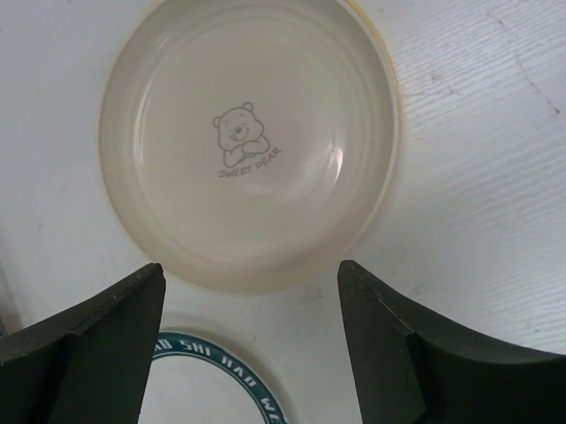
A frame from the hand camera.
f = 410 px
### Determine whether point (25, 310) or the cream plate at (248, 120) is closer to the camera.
the cream plate at (248, 120)

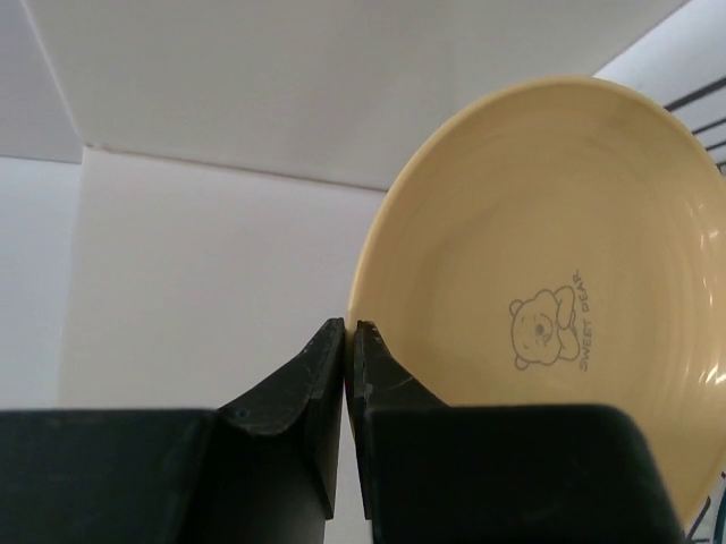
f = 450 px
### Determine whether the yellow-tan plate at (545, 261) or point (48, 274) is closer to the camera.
the yellow-tan plate at (545, 261)

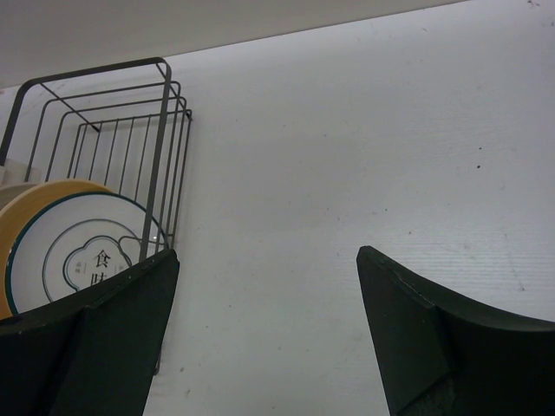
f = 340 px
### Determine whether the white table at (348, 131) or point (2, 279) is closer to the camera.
point (2, 279)

